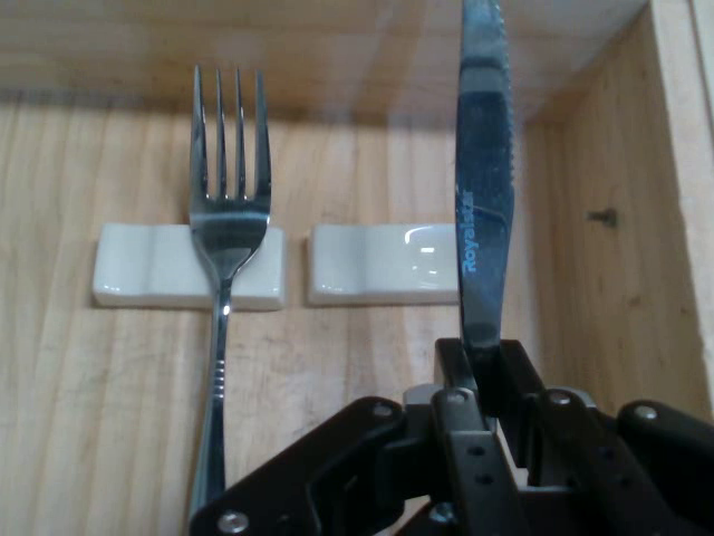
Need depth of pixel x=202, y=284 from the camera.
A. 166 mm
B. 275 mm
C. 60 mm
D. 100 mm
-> B
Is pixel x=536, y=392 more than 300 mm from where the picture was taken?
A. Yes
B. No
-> B
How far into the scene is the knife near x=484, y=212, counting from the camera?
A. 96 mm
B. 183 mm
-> B
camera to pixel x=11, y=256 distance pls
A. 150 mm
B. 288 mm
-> B
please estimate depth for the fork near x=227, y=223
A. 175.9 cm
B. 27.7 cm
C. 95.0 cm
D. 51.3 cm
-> B
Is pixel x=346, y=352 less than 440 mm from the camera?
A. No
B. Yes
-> B
